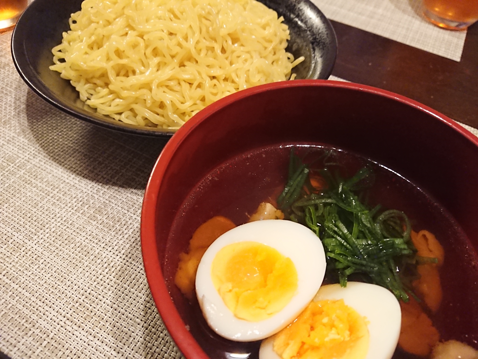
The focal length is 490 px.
- the shredded green herb at (353, 227) measured length: 74 mm.
- true width of the egg yolk at (253, 279): 32 mm.
- the orange ingredient in broth at (198, 251) distance from viewpoint: 195 mm.
- the halved boiled egg at (258, 278) span across: 41 mm.
- point-to-point distance the shredded green herb at (353, 227)–the egg white at (287, 247): 31 mm.
